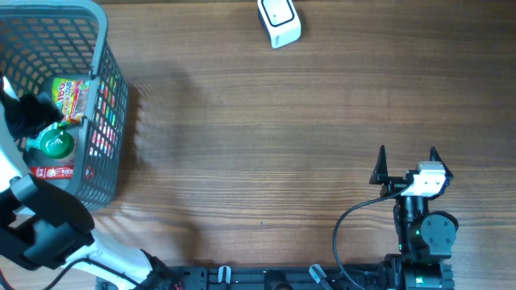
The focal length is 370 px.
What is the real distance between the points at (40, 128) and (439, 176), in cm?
76.2
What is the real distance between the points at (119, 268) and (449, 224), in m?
0.539
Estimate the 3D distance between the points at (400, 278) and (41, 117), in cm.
71.4
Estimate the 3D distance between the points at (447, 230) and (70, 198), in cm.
56.6
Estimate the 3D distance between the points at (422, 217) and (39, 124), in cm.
69.9
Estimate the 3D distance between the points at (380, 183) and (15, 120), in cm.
67.6
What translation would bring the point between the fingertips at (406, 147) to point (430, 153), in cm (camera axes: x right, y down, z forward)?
4.7, 1.1, -0.4
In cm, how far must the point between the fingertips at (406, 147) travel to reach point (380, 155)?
6.4
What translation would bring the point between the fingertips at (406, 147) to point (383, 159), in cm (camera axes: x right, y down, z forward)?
-5.6, 2.2, -2.7
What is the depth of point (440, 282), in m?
0.624
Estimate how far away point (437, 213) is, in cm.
59.6
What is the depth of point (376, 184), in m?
0.727
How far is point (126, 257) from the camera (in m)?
0.625
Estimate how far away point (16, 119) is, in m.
0.638
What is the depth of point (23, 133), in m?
0.681
